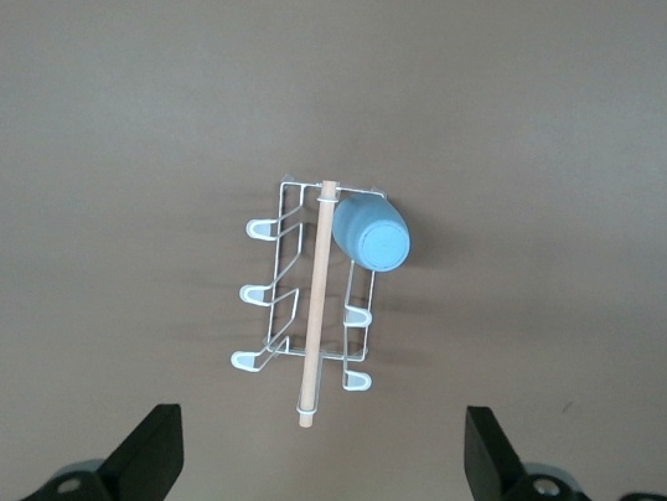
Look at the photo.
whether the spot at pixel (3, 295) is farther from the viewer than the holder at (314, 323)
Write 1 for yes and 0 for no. 1
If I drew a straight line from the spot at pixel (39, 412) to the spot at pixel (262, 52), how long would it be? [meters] Around 0.585 meters, point to point.
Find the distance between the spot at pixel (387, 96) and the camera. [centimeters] About 59.9 centimeters from the camera.
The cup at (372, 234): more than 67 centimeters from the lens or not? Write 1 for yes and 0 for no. 0
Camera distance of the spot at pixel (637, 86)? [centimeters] Maybe 58.4 centimeters.
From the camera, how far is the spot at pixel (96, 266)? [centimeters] 65.2 centimeters or so.
